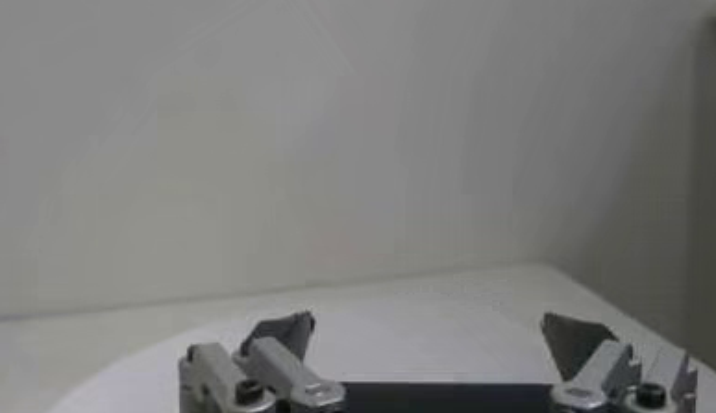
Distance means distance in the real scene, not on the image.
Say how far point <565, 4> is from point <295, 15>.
about 29.1 centimetres
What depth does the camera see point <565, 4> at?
about 64.4 centimetres
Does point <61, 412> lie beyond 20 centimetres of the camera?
yes
